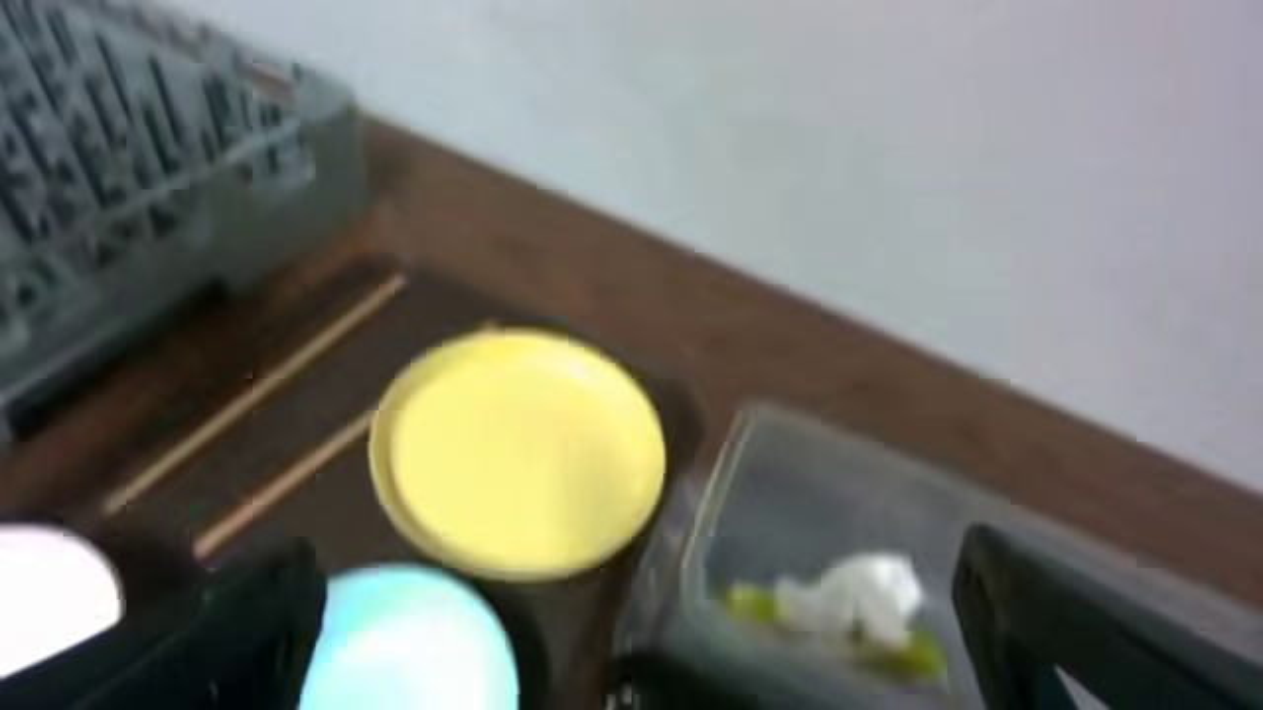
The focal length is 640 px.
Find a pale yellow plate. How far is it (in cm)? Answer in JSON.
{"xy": [516, 442], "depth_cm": 42.7}
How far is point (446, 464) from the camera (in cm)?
40.5
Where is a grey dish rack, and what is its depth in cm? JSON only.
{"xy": [182, 154], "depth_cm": 55.0}
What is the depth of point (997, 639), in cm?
8.0
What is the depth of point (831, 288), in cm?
59.0
